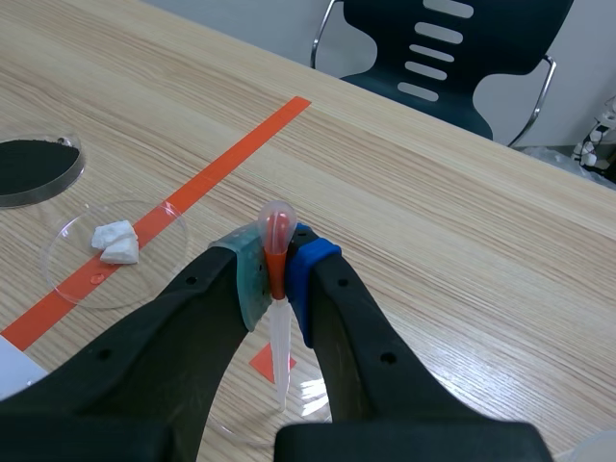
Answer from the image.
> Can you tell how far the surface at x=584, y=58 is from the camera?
I'd estimate 117.4 centimeters.
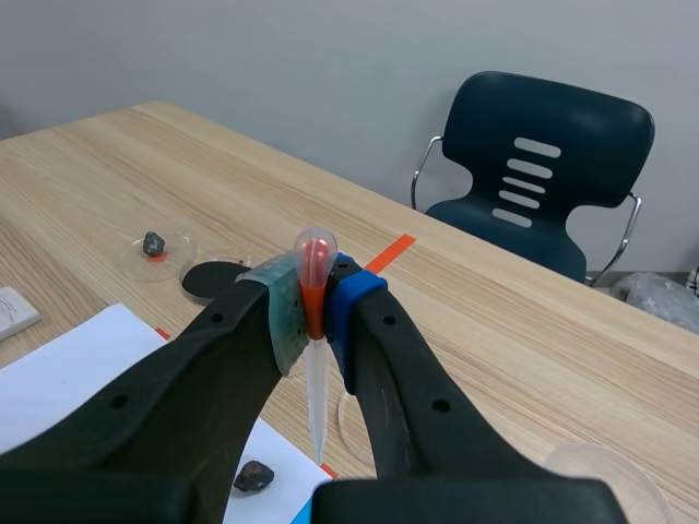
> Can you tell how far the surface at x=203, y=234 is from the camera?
I'd estimate 56.0 centimeters.
